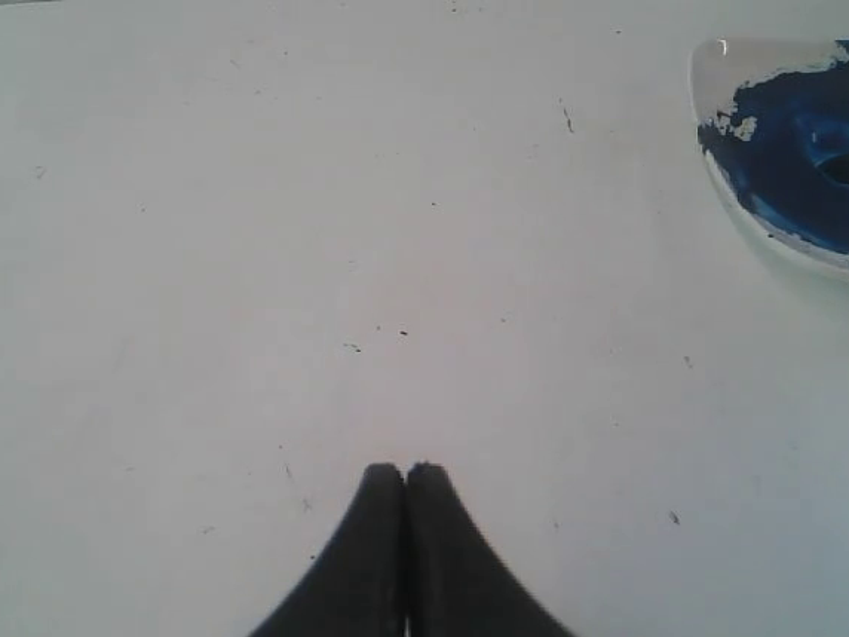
gripper advance needed to reach the blue blob: 10.7 inches
jaw tips to the paint plate at x=779, y=107 forward along the gripper's pointing direction: 12.9 inches
the paint plate at x=779, y=107 left-right relation to gripper: Right
Gripper-view vertical move to the blue blob: Up
hand lateral shift for the blue blob: 7.9 inches to the right
